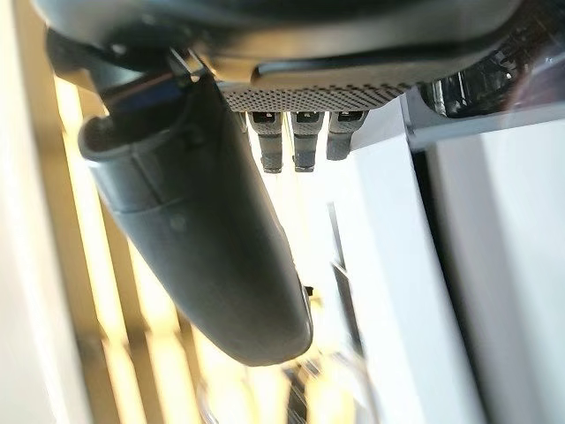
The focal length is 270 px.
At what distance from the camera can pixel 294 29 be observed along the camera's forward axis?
4.3 centimetres

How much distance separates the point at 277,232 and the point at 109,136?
0.040 meters

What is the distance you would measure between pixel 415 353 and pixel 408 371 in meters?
0.012

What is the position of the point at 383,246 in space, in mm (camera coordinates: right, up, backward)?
(58, -15, -152)

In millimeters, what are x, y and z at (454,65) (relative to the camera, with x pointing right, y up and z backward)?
(37, 33, -57)

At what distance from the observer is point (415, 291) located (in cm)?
15.3

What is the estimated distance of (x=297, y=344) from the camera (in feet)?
0.316

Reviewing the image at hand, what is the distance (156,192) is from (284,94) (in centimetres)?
4.4

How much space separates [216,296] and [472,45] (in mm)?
77

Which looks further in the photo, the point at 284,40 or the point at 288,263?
the point at 288,263

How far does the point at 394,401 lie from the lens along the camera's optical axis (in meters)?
0.177

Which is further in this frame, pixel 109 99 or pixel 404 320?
pixel 404 320

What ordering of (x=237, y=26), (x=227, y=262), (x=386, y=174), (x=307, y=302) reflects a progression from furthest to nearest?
(x=386, y=174), (x=307, y=302), (x=227, y=262), (x=237, y=26)

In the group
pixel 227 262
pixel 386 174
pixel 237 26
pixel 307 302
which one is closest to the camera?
pixel 237 26

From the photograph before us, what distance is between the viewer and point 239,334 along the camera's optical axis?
81mm

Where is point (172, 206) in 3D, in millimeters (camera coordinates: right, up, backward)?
(-22, 3, -53)

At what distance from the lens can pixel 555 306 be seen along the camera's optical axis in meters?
0.161

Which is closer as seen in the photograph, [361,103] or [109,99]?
[109,99]

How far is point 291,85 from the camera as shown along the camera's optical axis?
0.061m

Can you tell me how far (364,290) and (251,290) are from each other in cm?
12.3

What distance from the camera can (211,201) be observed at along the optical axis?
53 mm

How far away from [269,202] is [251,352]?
53mm

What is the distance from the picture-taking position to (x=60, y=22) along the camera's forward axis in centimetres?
4.1
